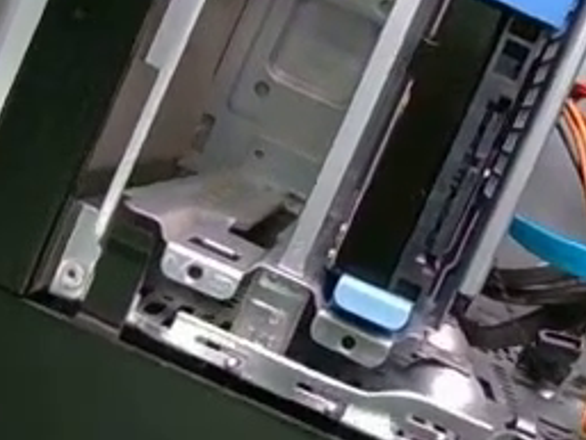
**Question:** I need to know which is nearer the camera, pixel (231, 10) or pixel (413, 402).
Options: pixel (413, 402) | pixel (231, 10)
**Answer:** pixel (413, 402)

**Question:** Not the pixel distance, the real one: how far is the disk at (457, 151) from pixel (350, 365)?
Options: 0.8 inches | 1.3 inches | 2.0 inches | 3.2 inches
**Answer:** 2.0 inches

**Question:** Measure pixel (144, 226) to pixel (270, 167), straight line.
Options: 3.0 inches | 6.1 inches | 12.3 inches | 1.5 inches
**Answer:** 6.1 inches

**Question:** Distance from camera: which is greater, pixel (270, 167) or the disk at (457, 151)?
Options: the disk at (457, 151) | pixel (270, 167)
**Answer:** pixel (270, 167)

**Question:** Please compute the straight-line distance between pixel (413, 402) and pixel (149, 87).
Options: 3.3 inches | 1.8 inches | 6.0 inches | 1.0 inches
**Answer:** 3.3 inches

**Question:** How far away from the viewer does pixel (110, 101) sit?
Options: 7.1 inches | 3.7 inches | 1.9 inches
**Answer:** 7.1 inches

